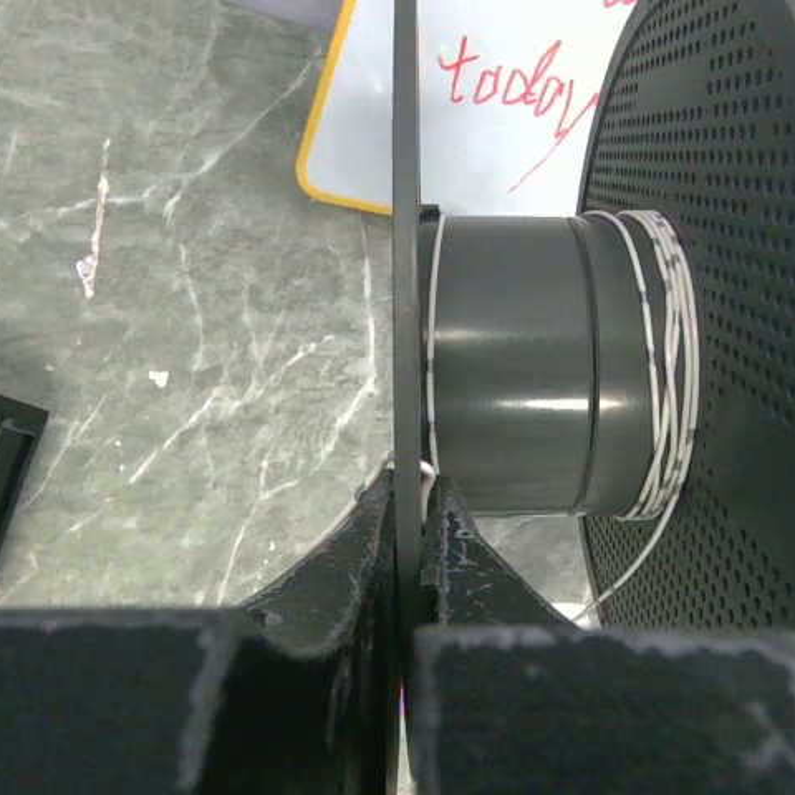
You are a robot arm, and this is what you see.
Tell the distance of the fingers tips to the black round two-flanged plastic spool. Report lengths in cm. 9.5 centimetres
